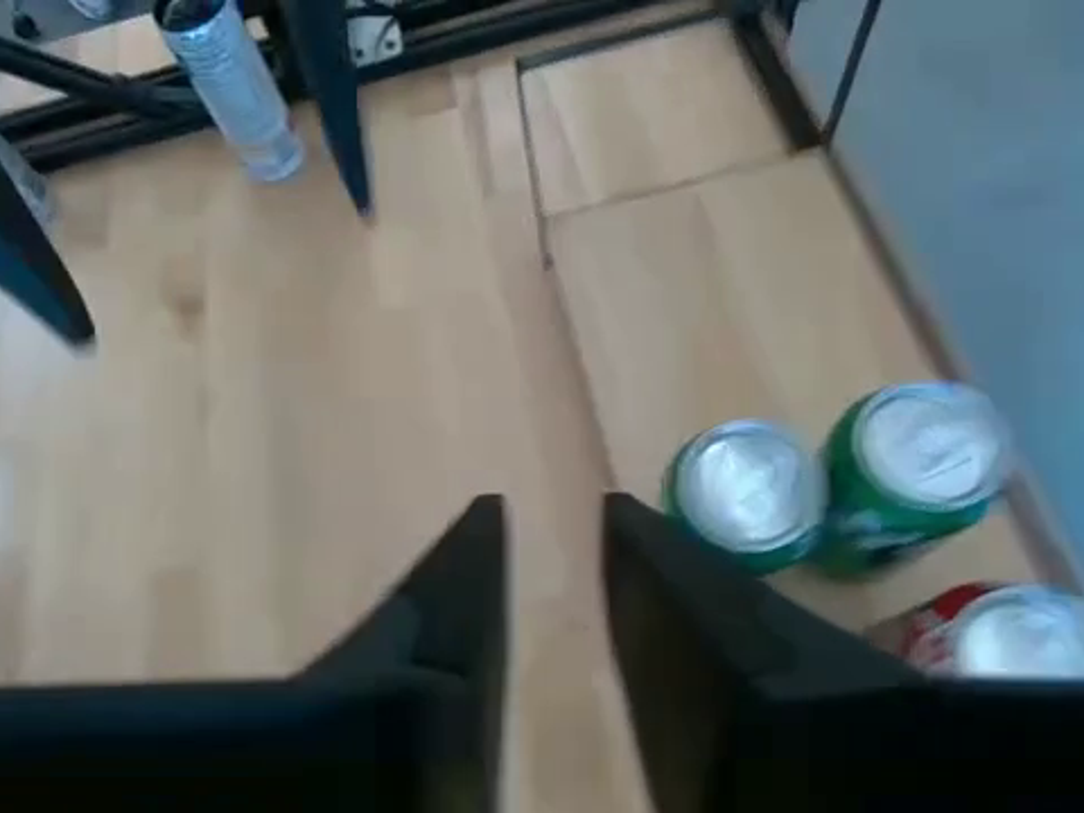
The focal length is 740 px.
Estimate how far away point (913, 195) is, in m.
1.41
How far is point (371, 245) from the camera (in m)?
0.59
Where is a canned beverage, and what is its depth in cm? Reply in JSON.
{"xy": [746, 477], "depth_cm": 29.5}
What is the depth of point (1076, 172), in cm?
137.7
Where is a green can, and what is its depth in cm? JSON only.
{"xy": [918, 448], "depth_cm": 28.7}
